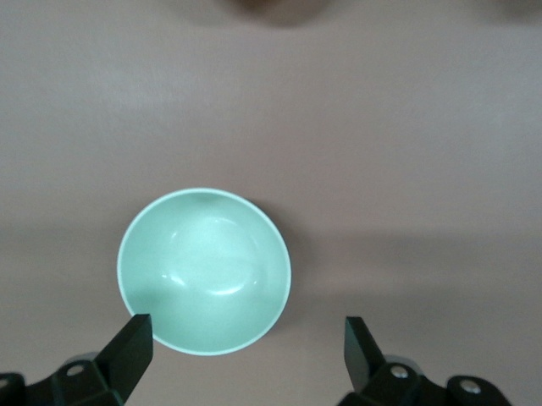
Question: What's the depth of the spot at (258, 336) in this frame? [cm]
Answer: Somewhere near 25.8 cm.

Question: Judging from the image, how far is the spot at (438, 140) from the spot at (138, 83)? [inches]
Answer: I get 10.7 in.

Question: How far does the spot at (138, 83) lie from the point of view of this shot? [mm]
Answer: Around 288 mm.

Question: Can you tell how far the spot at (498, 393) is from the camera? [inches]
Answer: Roughly 3.7 in from the viewpoint.

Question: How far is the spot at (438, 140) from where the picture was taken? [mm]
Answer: Roughly 290 mm from the viewpoint.

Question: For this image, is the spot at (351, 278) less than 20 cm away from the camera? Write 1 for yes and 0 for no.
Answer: 0

